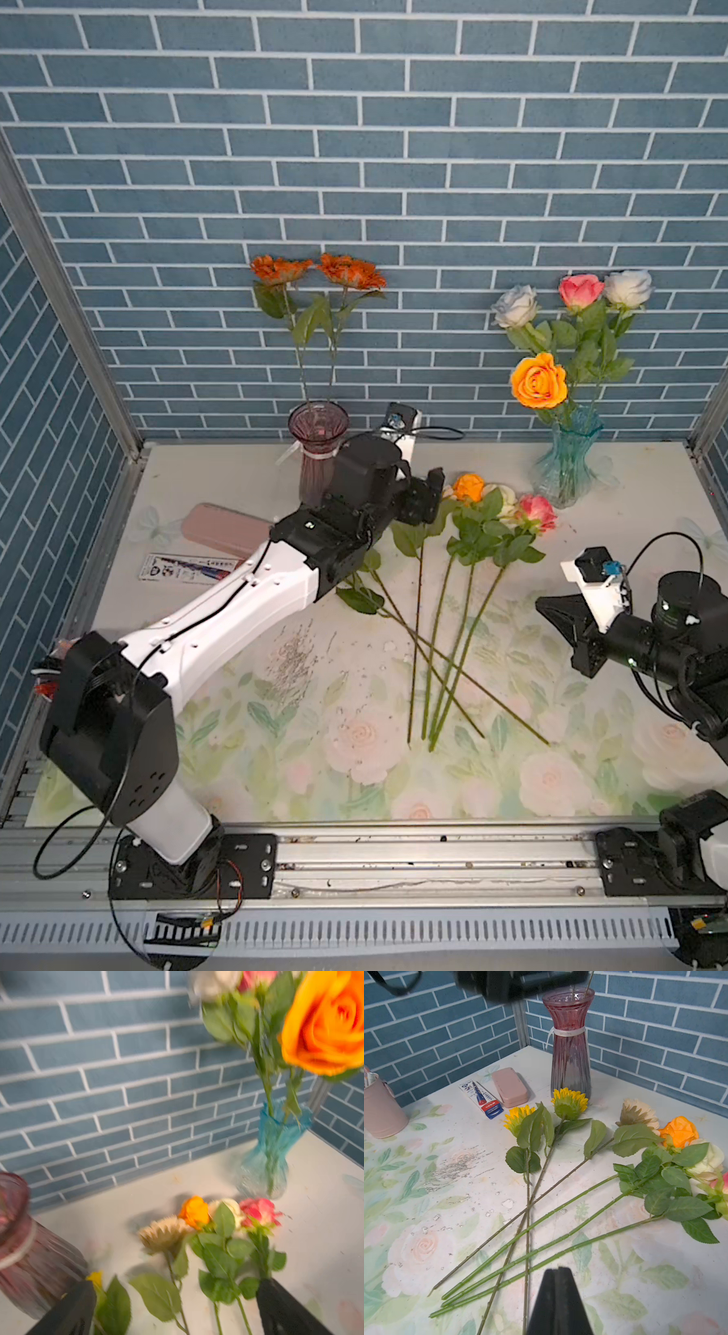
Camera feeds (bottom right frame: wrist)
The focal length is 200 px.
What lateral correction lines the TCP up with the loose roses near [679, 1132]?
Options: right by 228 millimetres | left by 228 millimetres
right by 228 millimetres
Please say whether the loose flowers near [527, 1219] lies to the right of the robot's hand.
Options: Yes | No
No
